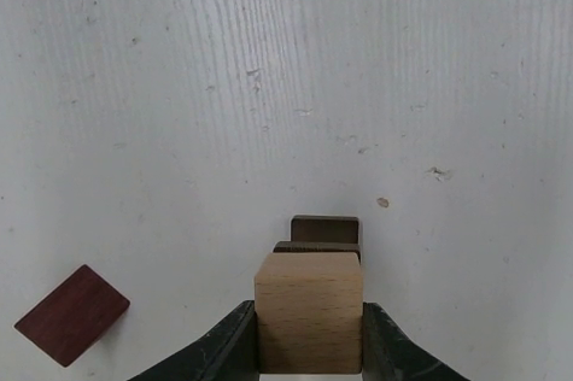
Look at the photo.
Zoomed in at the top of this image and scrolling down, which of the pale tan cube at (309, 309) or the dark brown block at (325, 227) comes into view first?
the dark brown block
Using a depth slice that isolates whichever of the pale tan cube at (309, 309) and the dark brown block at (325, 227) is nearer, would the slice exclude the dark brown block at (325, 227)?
yes
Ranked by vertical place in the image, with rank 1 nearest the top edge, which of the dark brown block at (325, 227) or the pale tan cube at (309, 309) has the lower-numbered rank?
the dark brown block
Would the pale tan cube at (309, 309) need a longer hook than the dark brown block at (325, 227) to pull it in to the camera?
no
